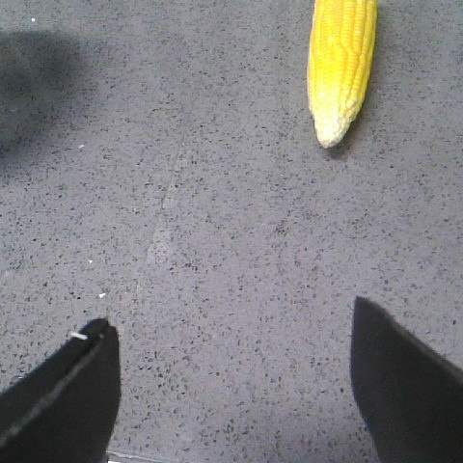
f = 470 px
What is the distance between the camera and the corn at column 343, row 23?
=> approx. 35.9 centimeters
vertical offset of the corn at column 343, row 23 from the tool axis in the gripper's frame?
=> up: 8.3 centimeters
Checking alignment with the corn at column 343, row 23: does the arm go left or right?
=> right
